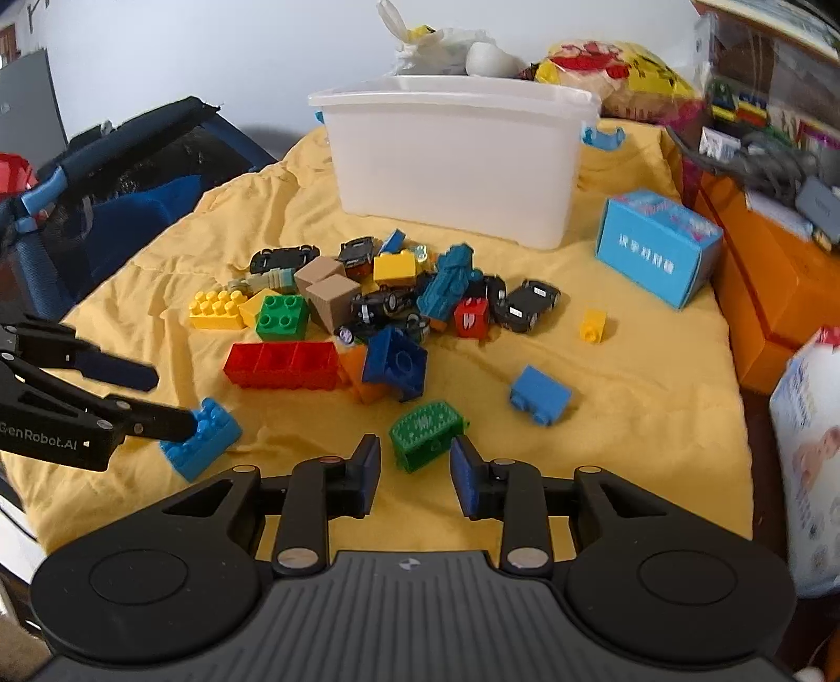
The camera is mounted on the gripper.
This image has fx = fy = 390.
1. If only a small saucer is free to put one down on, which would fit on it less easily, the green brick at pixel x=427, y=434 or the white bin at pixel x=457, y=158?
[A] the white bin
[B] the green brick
[A]
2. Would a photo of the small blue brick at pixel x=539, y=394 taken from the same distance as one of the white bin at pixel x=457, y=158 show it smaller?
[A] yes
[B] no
[A]
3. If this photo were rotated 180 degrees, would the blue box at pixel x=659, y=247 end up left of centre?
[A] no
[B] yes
[B]
